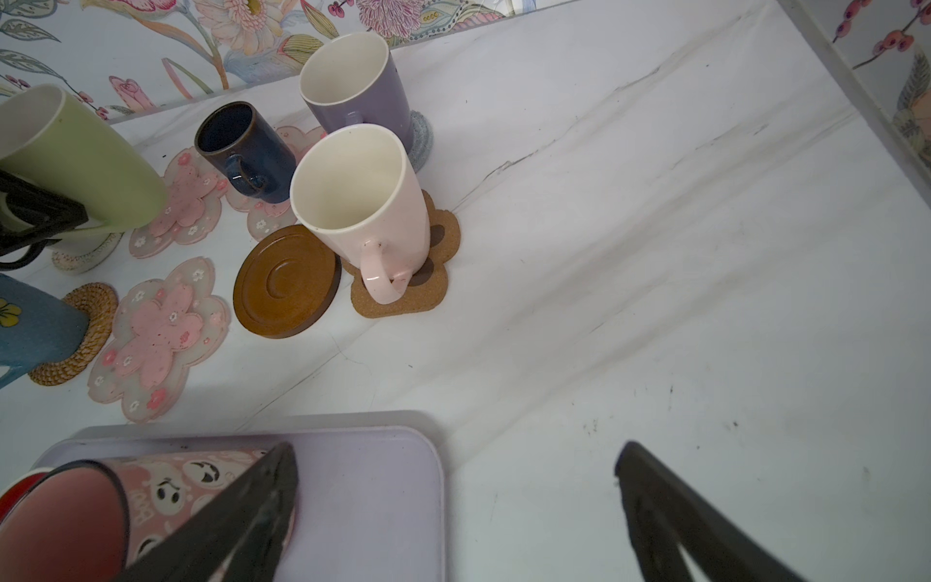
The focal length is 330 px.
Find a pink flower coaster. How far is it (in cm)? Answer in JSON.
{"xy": [172, 320], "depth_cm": 33.6}
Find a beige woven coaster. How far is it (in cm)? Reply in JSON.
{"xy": [92, 298], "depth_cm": 37.0}
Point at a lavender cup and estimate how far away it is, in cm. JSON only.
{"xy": [350, 81], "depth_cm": 32.3}
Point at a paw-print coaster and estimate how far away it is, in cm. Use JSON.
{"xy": [425, 294], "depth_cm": 28.3}
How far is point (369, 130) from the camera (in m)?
0.225
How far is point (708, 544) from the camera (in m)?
0.063
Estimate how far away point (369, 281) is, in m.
0.195
